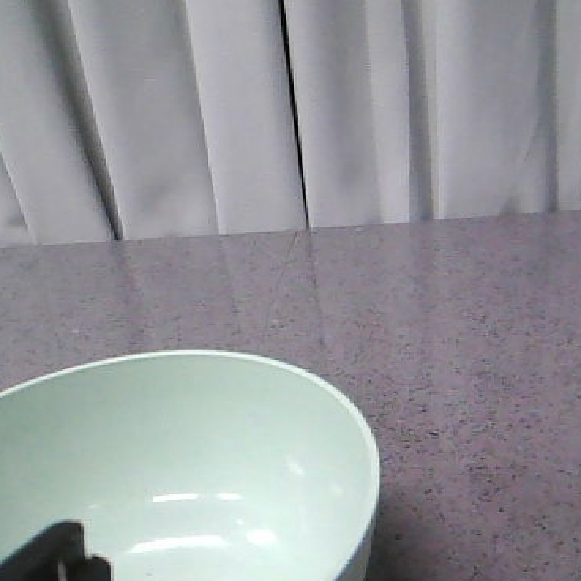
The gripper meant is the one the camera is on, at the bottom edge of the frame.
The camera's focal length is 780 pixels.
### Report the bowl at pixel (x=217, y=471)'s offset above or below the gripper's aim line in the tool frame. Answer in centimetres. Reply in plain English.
It's 11.2 centimetres down.

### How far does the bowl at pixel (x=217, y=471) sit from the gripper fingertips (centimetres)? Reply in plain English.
Around 26.7 centimetres, I'd say.

